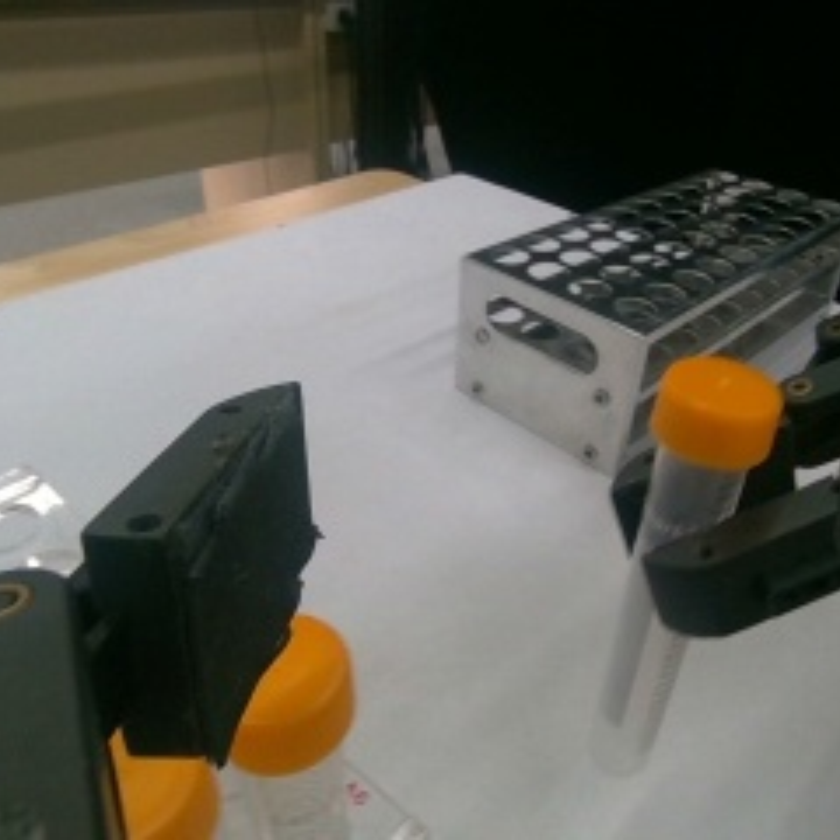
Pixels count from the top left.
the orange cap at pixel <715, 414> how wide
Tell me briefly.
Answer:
My estimate is 21 mm.
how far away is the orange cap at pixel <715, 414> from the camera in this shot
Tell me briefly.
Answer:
The camera is 126 mm from the orange cap at pixel <715, 414>.
